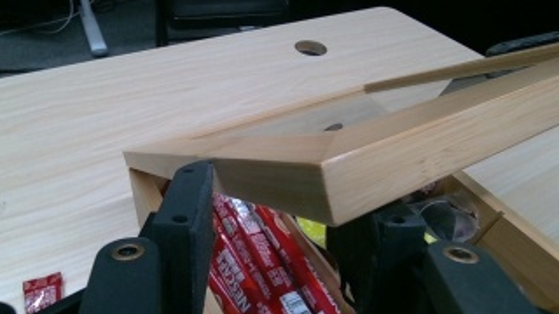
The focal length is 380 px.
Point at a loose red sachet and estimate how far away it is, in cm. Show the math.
Pixel: (44, 290)
Edges: (25, 298), (63, 288)
Span in the image = sqrt((63 - 25)^2 + (298 - 288)^2) = 39 px
Real span ≈ 2.6 cm
Depth = focal length * real span / span in the image = 380 * 2.6 / 39 = 25.3 cm
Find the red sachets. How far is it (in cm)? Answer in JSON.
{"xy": [282, 306], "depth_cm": 21.2}
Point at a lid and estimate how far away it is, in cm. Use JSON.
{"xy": [397, 149], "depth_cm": 8.0}
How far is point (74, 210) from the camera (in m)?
0.330
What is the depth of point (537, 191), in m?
0.390
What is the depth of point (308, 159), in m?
0.078
